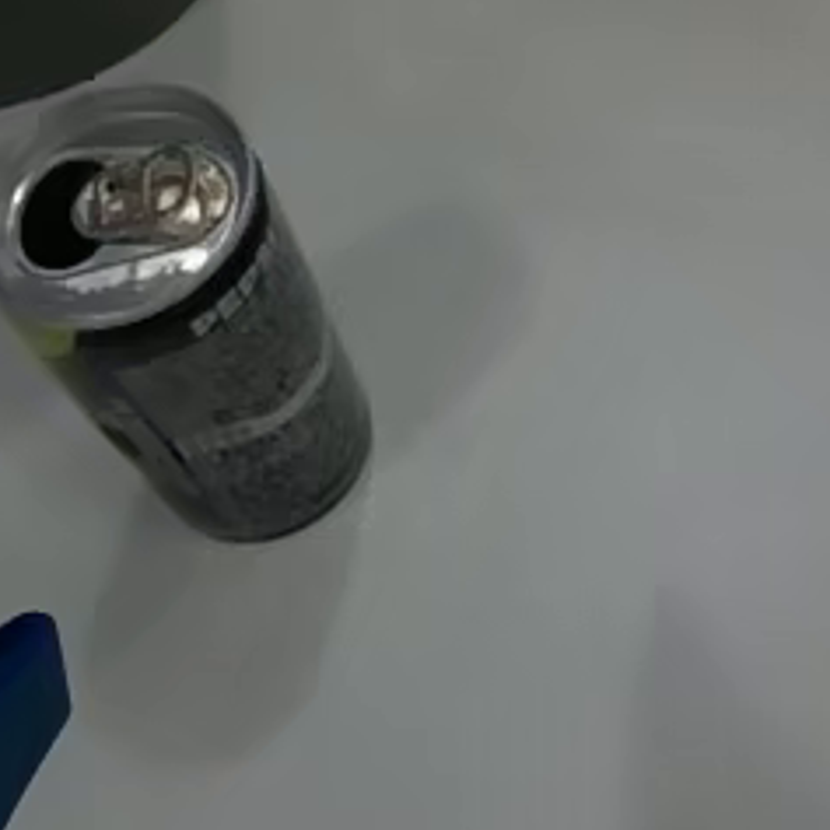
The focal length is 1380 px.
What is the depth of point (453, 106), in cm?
38.3
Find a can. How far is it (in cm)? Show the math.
Location: (152, 260)
Edges: (71, 395), (292, 240)
Size in pixels = sqrt((292 - 71)^2 + (395 - 240)^2) = 270 px
True size: about 4.9 cm
Distance from the camera = focal length * true size / size in pixels = 1380 * 4.9 / 270 = 25.0 cm
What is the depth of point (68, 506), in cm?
32.6
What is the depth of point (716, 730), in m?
0.289
